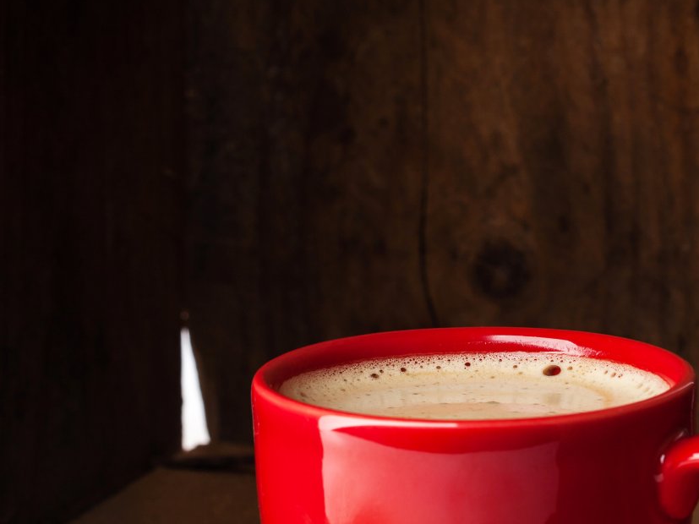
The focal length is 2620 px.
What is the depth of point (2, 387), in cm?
63.0
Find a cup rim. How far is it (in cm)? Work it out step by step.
Location: (470, 344)
Opposite edges: (255, 373), (690, 367)
Apparent span = sqrt((690 - 255)**2 + (373 - 367)**2) = 435 px
Real span ~ 8.9 cm
Depth = focal length * real span / apparent span = 2620 * 8.9 / 435 = 53.6 cm
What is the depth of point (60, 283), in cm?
65.4
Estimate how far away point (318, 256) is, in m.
0.713
